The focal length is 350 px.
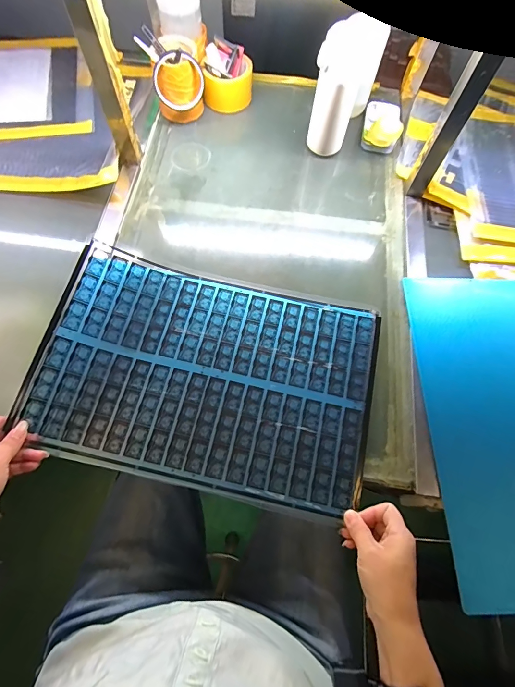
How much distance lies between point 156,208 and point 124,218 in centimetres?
5.6

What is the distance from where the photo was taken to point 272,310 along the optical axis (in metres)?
0.534

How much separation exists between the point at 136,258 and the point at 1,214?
326 millimetres

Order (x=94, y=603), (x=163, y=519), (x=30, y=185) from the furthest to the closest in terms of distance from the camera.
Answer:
(x=30, y=185) → (x=163, y=519) → (x=94, y=603)

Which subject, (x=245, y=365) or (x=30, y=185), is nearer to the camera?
(x=245, y=365)

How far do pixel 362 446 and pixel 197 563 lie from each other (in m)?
0.313

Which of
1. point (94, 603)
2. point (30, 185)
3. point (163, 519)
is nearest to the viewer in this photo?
point (94, 603)

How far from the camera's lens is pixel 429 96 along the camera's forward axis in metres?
0.730

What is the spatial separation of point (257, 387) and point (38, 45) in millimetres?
852

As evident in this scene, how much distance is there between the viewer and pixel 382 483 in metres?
0.465

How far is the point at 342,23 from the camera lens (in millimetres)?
508

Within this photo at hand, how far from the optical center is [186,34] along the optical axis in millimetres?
622

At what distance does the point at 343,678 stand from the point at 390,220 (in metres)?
0.616

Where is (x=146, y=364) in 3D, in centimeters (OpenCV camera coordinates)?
(-15.4, 3.0, 49.4)

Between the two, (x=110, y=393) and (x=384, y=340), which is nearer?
(x=110, y=393)

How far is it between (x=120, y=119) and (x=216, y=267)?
0.275 m

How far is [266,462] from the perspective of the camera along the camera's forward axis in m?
0.456

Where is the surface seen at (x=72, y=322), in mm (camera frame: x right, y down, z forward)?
(-250, -28, 479)

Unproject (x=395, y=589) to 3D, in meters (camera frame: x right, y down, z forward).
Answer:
(0.136, 0.243, 0.351)

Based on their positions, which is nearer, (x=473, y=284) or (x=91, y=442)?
(x=91, y=442)

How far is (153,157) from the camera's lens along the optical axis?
0.643 meters

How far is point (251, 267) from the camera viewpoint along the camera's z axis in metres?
0.569

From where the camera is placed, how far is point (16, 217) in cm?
65.2
